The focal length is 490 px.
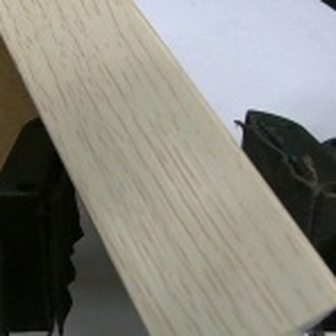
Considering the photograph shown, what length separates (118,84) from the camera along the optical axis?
82 millimetres

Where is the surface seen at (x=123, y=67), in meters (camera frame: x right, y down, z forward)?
(-0.008, -0.018, 0.084)

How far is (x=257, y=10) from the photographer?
420mm

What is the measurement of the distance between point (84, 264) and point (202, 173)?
18.6 cm

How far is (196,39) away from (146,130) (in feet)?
1.030

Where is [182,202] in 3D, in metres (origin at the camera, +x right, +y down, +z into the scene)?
(0.002, 0.005, 0.072)

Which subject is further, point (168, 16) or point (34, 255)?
point (168, 16)

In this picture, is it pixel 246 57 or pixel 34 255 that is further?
pixel 246 57

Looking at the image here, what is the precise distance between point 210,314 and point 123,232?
0.052ft

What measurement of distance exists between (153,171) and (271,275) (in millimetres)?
22

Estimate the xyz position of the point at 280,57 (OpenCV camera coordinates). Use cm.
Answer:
(8.6, -8.6, 38.9)

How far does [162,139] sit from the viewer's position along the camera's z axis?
0.251 feet

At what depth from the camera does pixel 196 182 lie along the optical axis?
73 millimetres

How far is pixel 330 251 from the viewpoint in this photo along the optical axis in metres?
0.084

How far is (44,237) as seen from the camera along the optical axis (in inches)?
3.10

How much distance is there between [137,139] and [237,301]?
0.091 ft

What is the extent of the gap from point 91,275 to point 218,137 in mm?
184

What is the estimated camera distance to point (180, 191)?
0.073 meters

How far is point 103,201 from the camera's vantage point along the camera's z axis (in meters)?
0.072

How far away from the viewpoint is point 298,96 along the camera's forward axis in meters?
0.369

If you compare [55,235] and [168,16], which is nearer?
[55,235]
